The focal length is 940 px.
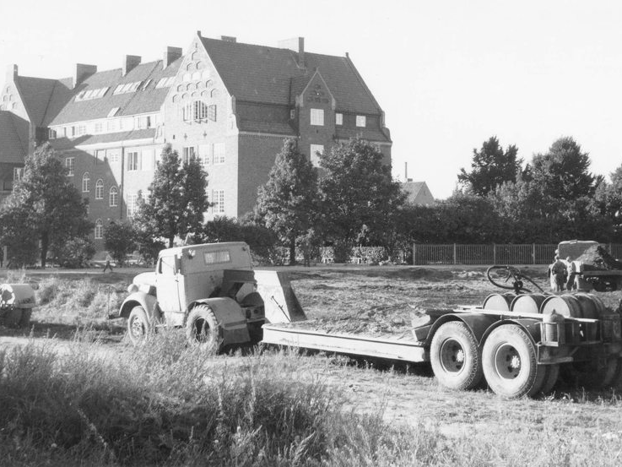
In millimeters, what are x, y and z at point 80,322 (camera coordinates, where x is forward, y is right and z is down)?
(26496, -6476, 2491)

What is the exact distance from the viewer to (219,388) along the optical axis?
426 inches

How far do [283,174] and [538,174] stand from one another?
24.4 metres

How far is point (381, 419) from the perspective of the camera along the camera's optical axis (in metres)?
9.87

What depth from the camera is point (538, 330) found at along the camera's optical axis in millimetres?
13363

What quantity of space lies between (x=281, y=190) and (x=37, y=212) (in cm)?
1582

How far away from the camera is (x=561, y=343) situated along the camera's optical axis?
1297 cm

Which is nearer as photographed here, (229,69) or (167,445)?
(167,445)

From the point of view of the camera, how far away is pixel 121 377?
1096 centimetres

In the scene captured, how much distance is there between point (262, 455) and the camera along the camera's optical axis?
9295 millimetres

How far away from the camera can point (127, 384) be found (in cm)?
1084

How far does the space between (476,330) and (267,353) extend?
11.3 ft

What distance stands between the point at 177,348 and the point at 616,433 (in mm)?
5364

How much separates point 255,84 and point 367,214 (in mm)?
24022

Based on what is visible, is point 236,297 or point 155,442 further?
point 236,297

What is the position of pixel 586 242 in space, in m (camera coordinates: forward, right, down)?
(40.03, 11.79, 0.40)

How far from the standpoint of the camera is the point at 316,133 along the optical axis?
77.1 meters

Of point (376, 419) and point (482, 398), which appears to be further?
point (482, 398)

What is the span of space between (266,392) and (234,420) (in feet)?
1.67

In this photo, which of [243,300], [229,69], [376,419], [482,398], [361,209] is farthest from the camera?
[229,69]

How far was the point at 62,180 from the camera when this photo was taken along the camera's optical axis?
62.2 metres

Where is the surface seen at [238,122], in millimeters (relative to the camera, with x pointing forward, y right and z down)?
(73256, -5650, -8609)

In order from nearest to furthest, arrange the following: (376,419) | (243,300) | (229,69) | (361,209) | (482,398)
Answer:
1. (376,419)
2. (482,398)
3. (243,300)
4. (361,209)
5. (229,69)
